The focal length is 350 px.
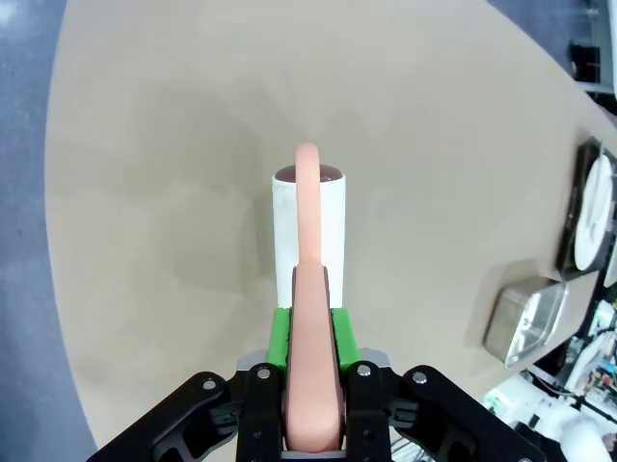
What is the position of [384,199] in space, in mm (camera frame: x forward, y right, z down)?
(304, 68, -32)

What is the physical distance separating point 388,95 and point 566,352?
9.443 feet

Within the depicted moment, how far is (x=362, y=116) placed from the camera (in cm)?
27.0

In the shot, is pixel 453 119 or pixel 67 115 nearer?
pixel 67 115

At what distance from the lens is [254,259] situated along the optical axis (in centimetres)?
26.2

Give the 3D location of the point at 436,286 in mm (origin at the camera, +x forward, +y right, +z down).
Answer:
(375, 145, 57)

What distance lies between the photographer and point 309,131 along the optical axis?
253 millimetres

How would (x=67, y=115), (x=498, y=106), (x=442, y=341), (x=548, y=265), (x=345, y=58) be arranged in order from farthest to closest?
1. (x=548, y=265)
2. (x=442, y=341)
3. (x=498, y=106)
4. (x=345, y=58)
5. (x=67, y=115)

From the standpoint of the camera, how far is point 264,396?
9.3cm

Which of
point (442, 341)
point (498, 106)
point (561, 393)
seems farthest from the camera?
point (561, 393)

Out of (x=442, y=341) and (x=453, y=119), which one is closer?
(x=453, y=119)

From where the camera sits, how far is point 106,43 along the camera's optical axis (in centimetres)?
17.0

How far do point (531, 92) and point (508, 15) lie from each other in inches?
70.72

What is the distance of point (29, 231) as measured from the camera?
79.3cm

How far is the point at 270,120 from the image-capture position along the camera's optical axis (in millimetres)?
237

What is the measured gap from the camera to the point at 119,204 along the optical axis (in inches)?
8.10

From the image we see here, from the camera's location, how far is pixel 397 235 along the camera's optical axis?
32.4cm

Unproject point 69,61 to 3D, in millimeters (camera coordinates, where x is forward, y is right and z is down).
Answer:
(163, -149, -110)

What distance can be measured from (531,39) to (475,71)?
0.163m

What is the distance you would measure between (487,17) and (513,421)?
1022mm

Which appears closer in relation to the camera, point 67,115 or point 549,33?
point 67,115

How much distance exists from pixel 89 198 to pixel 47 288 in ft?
3.151

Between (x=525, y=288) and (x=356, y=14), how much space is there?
1.409 ft
